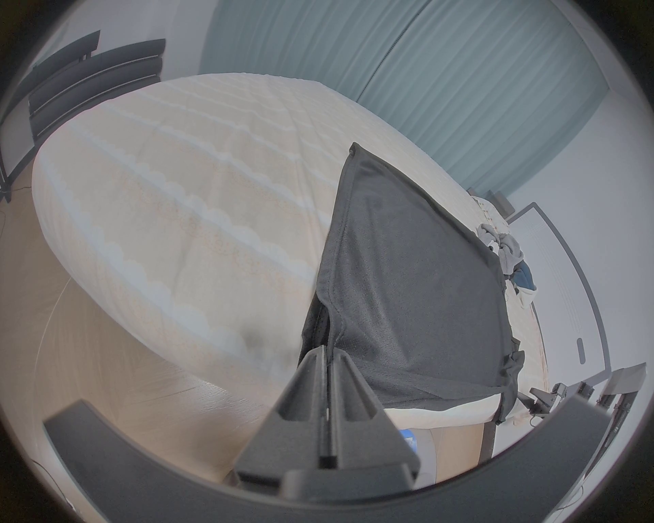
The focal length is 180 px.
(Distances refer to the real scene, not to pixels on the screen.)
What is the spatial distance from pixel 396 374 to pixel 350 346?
5.4 cm

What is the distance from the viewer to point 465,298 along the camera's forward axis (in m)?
0.245

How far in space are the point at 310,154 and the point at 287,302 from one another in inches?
9.12

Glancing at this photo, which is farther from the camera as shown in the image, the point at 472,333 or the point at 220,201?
the point at 472,333

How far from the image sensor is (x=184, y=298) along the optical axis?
0.099 meters

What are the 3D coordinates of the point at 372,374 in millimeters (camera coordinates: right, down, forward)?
(37, 88, 123)

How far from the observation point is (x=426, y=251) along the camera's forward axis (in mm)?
249

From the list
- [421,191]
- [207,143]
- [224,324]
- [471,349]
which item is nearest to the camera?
[224,324]

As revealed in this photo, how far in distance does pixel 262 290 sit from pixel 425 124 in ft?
5.593

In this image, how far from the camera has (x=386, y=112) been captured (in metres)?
1.104

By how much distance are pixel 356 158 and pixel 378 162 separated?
0.071 m

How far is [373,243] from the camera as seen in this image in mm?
198

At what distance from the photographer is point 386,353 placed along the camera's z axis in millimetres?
137

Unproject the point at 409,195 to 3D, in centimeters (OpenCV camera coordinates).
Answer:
(16.9, -13.4, 32.3)

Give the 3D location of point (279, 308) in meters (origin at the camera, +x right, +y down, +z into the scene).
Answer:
(-0.034, 0.034, 0.126)

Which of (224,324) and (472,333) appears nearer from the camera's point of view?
(224,324)

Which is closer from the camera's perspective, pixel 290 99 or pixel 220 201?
pixel 220 201

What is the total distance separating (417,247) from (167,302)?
0.289 m

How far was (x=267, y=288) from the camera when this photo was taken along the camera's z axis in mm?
129

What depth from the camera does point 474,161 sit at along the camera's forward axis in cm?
115.8

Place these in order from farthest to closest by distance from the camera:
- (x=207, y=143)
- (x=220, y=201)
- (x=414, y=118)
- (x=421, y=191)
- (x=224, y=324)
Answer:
1. (x=414, y=118)
2. (x=421, y=191)
3. (x=207, y=143)
4. (x=220, y=201)
5. (x=224, y=324)

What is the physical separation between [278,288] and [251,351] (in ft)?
0.163

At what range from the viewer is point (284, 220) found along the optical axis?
0.546ft
